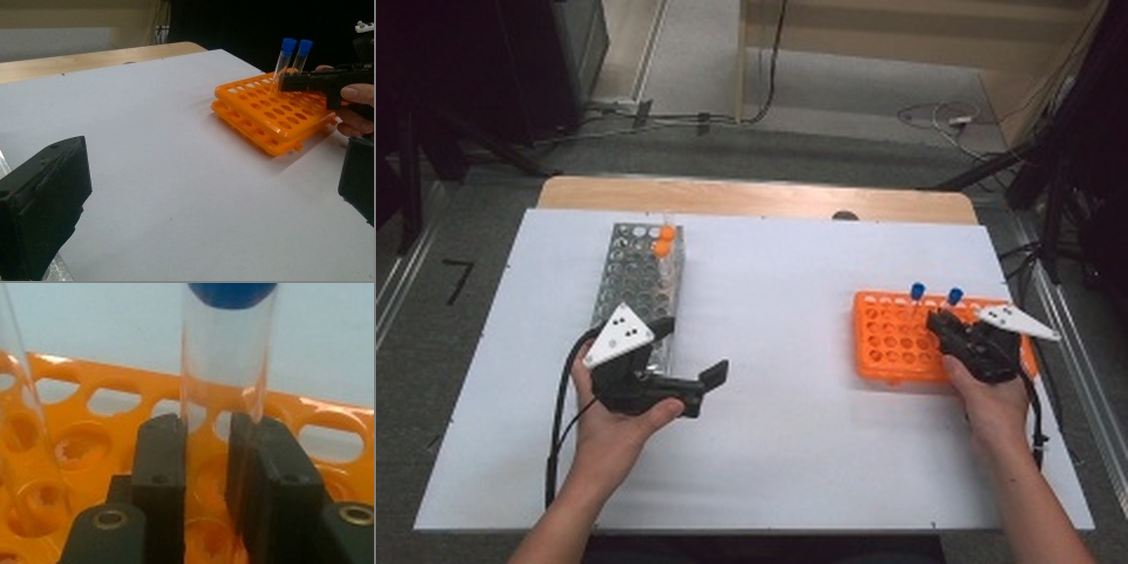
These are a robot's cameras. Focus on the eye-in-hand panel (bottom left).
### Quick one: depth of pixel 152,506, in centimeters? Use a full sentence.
Pixel 152,506 has a depth from the camera of 7.5 centimeters.

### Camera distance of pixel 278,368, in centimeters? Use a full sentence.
Along the camera's viewing axis, pixel 278,368 is 22.5 centimeters out.

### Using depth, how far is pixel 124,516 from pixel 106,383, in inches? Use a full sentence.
Pixel 106,383 lies at a distance from pixel 124,516 of about 3.3 inches.

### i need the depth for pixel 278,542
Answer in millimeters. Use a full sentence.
Pixel 278,542 has a depth from the camera of 74 millimeters.

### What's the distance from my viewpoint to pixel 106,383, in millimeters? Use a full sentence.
From the viewpoint of this photo, pixel 106,383 is 148 millimeters away.

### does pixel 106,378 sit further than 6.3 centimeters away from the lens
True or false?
True.

